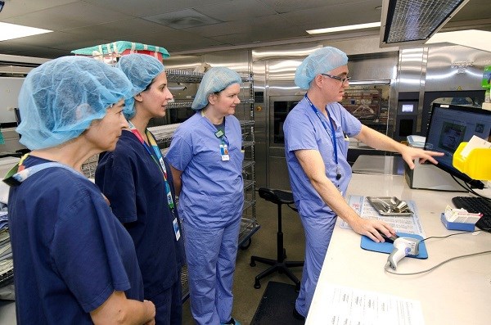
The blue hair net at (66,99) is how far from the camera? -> Looks like 0.87 m.
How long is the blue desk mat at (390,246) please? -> I'd put the blue desk mat at (390,246) at 0.21 m.
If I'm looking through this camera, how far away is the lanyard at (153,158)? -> Estimated at 1.29 m.
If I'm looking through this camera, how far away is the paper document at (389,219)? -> I'd estimate 1.35 m.
